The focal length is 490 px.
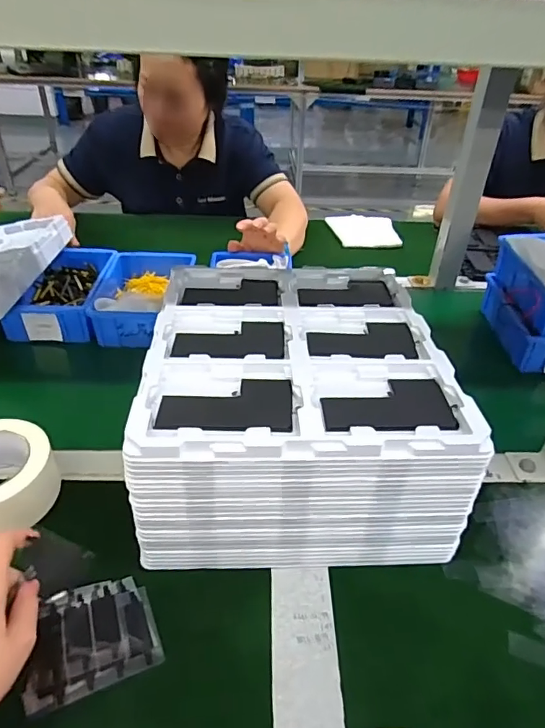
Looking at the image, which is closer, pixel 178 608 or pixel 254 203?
pixel 178 608

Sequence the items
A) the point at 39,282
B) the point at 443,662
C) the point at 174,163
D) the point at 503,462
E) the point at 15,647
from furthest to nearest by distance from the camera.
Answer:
the point at 174,163, the point at 39,282, the point at 503,462, the point at 443,662, the point at 15,647

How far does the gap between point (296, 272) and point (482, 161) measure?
0.386 metres

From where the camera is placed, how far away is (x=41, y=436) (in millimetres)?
475

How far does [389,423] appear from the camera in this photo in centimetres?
38.6

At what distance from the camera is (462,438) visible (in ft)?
1.213

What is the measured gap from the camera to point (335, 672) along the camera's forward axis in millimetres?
366

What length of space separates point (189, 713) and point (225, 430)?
19.5 centimetres

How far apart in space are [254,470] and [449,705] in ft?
0.717

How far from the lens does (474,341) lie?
32.84 inches

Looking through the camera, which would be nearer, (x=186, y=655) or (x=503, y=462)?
(x=186, y=655)

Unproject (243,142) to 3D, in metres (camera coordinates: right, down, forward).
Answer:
(-0.064, -0.481, 1.063)

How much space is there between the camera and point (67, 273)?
808 millimetres

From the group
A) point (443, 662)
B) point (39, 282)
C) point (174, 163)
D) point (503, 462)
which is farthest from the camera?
point (174, 163)

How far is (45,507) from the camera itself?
1.562 feet

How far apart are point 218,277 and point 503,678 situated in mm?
475

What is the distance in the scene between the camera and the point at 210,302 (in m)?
0.539

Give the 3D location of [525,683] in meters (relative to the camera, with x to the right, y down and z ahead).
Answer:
(0.190, 0.239, 0.367)

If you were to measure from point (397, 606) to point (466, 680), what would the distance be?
0.223 ft

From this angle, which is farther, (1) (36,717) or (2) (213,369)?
(2) (213,369)

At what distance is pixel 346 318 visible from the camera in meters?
0.519

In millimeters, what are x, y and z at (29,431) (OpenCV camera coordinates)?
(-237, 66, 477)

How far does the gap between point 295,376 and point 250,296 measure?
0.525 feet
